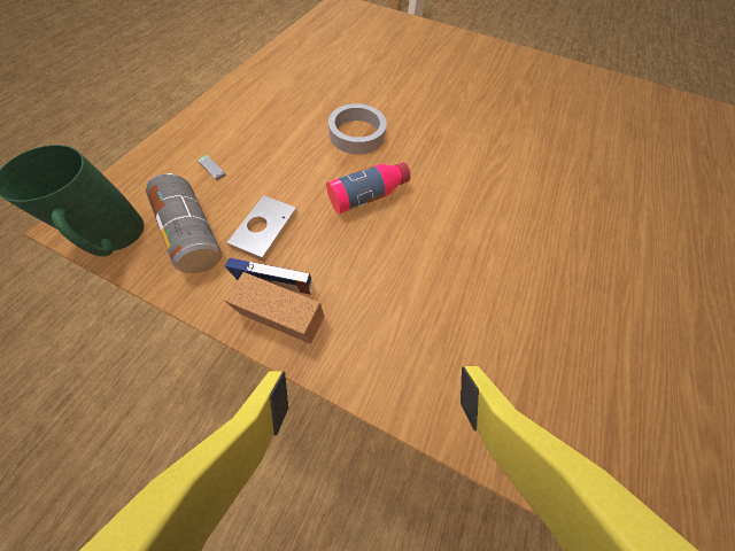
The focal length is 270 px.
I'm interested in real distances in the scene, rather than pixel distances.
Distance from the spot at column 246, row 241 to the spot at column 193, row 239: 6.2 cm
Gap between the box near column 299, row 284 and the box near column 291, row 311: 0.6 cm
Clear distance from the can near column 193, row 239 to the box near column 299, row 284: 2.3 cm
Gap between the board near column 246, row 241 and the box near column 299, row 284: 2.0 cm
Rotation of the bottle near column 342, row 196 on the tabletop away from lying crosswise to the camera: 28 deg
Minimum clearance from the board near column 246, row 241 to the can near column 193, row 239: 1.1 cm
